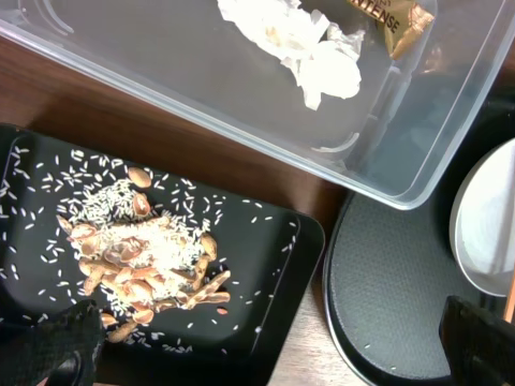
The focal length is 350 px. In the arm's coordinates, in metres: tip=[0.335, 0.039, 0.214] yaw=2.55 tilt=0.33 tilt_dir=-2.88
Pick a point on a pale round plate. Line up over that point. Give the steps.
Pale round plate: at (482, 216)
Spot straight below the gripper: (218, 179)
Gap right in the picture ≈ 0.283 m
Gap up in the picture ≈ -0.048 m
Picture right, in the arm's axes = (cos(yaw), sin(yaw)) = (cos(2.55), sin(2.55)) = (-0.830, 0.558)
Picture up, in the arm's axes = (-sin(yaw), cos(yaw)) = (-0.558, -0.830)
Move = gap right × picture right + gap up × picture up = 0.283 × (-0.830, 0.558) + (-0.048) × (-0.558, -0.830) = (-0.208, 0.198) m
Goal = tip + move = (0.335, 0.039) + (-0.208, 0.198) = (0.127, 0.237) m
Length of the move = √((-0.208)² + 0.198²) = 0.287 m
Lined up before moving (within 0.02 m)? 0.287 ≥ 0.02, so no
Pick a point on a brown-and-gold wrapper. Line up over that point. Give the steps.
Brown-and-gold wrapper: at (406, 19)
Spot straight below the gripper: (218, 179)
Gap right in the picture ≈ 0.152 m
Gap up in the picture ≈ 0.133 m
Picture right, in the arm's axes = (cos(yaw), sin(yaw)) = (cos(2.55), sin(2.55)) = (-0.830, 0.558)
Picture up, in the arm's axes = (-sin(yaw), cos(yaw)) = (-0.558, -0.830)
Move = gap right × picture right + gap up × picture up = 0.152 × (-0.830, 0.558) + 0.133 × (-0.558, -0.830) = (-0.200, -0.026) m
Goal = tip + move = (0.335, 0.039) + (-0.200, -0.026) = (0.135, 0.013) m
Length of the move = √((-0.200)² + (-0.026)²) = 0.202 m
Lined up before moving (within 0.02 m)? 0.202 ≥ 0.02, so no
